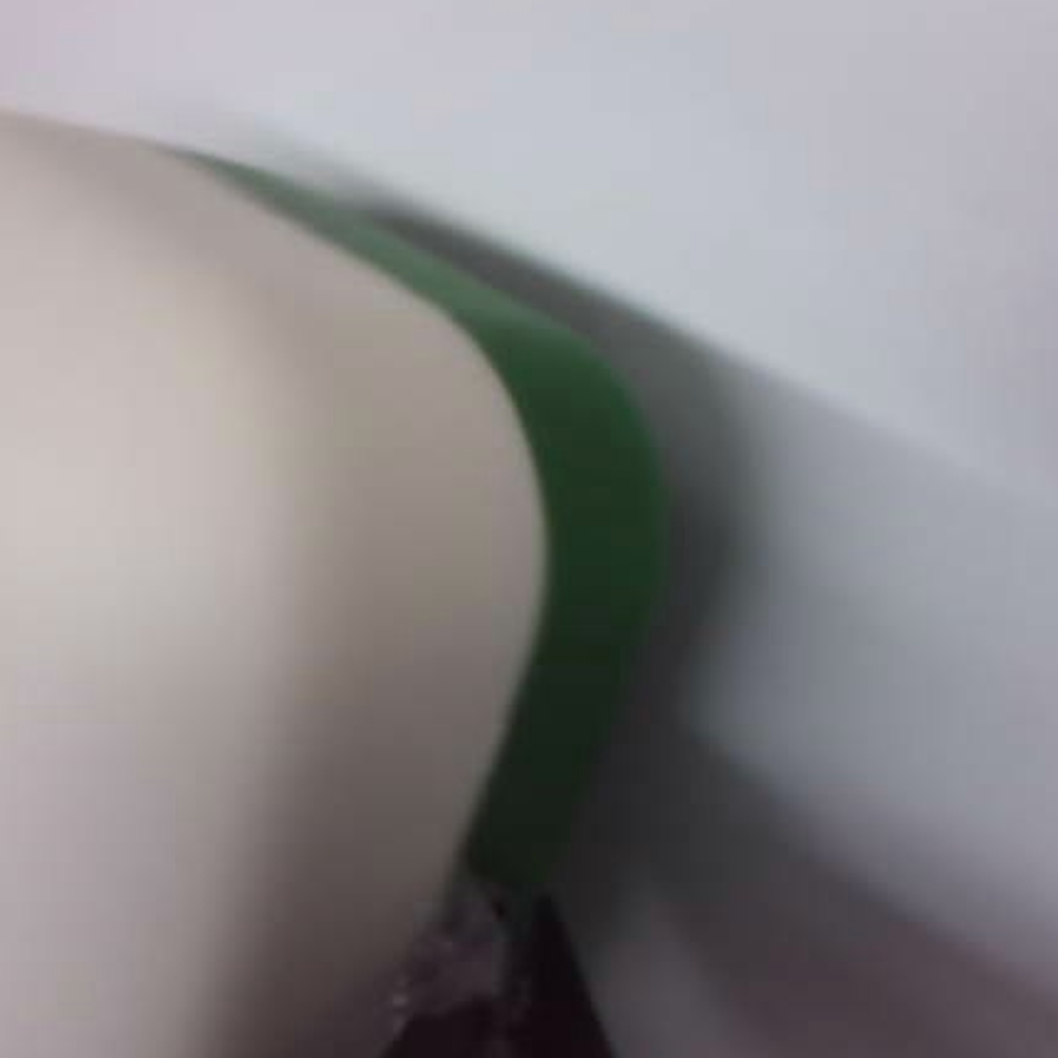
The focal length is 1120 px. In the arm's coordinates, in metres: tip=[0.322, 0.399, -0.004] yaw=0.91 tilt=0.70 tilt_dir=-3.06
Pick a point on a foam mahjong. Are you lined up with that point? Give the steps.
Foam mahjong: pixel (166, 587)
Where the gripper would land if it went straight down: (519, 920)
Offset right in the image ≈ -0.013 m
Offset up in the image ≈ 0.031 m
Image right, in the arm's axes = (cos(yaw), sin(yaw)) = (cos(0.91), sin(0.91)) = (0.614, 0.790)
Image up, in the arm's axes = (-sin(yaw), cos(yaw)) = (-0.790, 0.614)
Move = offset right × image right + offset up × image up = -0.013 × (0.614, 0.790) + 0.031 × (-0.790, 0.614) = (-0.032, 0.009) m
Target = tip + move = (0.322, 0.399) + (-0.032, 0.009) = (0.290, 0.408) m
Distance to move = √((-0.032)² + 0.009²) = 0.033 m
Lined up (within 0.02 m)? 0.033 ≥ 0.02, so no
